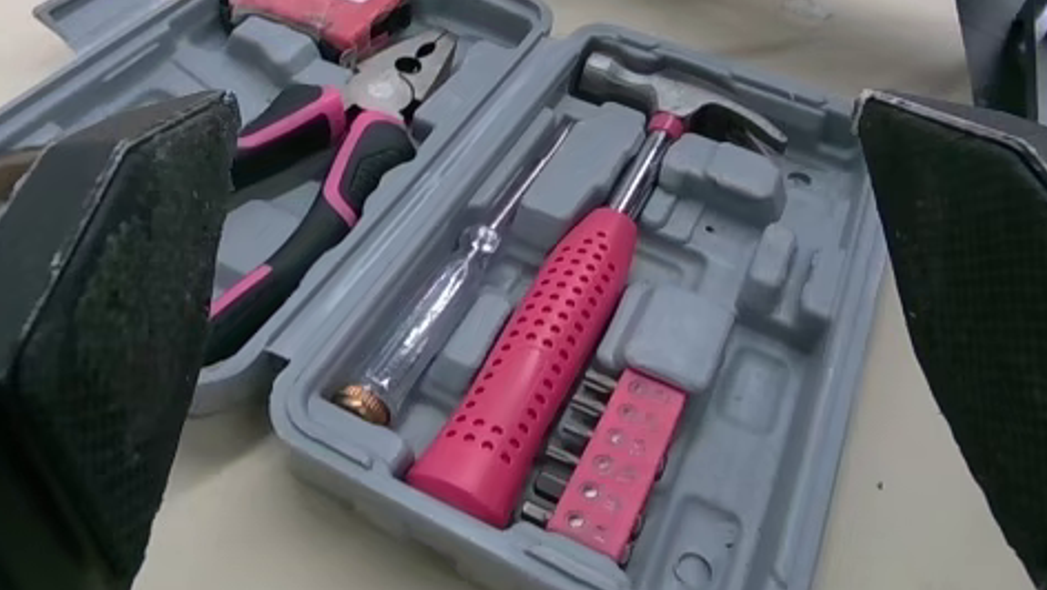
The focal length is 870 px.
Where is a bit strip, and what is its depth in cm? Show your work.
Pixel: (615, 464)
Edge pixels: (586, 447), (655, 479)
Size in pixels = √((655 - 586)² + (479 - 447)²) = 76 px
Physical size ≈ 1.6 cm
Depth = focal length · physical size / size in pixels = 870 · 1.6 / 76 = 18.3 cm
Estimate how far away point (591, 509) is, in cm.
17.8
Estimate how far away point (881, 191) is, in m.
0.10
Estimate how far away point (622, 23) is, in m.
0.37
